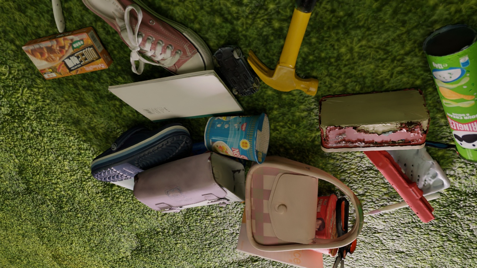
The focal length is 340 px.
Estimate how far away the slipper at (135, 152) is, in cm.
74.6
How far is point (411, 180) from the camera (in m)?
0.61
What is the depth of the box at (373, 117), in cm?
57.6
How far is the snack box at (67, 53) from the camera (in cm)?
64.2
